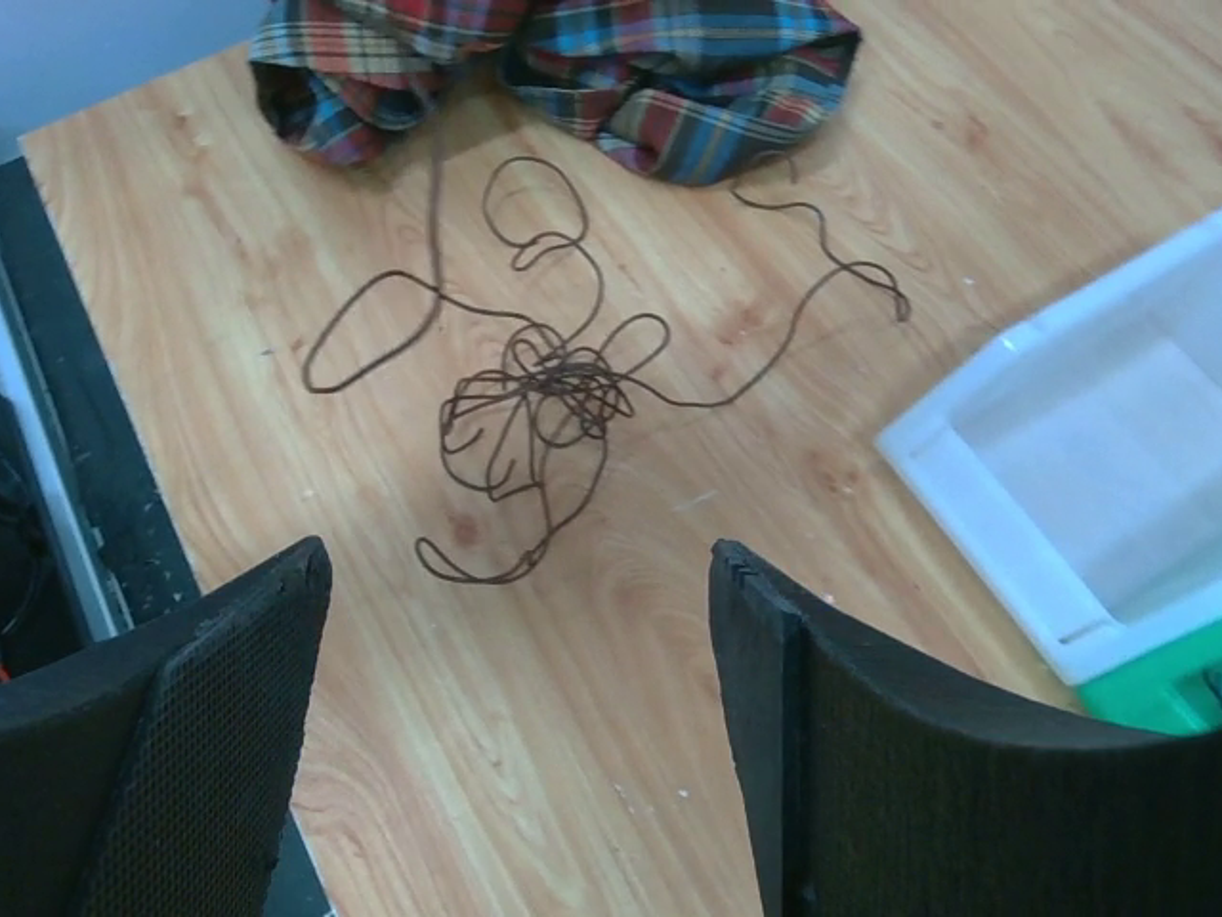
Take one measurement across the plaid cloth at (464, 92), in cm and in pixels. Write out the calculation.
Real size ≈ 30.2 cm
Edge pixels: (258, 92), (841, 92)
Size in pixels = 841 - 258 = 583 px
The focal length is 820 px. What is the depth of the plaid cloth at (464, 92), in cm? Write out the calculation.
Distance = focal length × real size / size in pixels = 820 × 30.2 / 583 = 42.5 cm
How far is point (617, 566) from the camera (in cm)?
36.2
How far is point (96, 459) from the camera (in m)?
0.412
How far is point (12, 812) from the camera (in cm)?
6.2
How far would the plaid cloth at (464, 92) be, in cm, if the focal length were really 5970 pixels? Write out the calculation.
Distance = focal length × real size / size in pixels = 5970 × 30.2 / 583 = 309.3 cm
